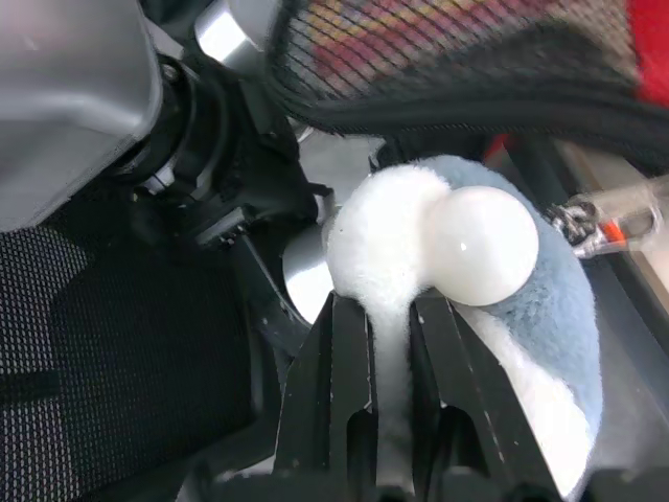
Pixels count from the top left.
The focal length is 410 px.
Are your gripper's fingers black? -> Yes, they're black.
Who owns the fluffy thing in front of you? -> I can't tell from the photo.
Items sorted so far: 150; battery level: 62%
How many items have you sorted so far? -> 150 items.
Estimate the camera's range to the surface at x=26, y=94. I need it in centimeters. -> 11.3 centimeters
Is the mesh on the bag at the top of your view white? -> No, the mesh at the top is black.
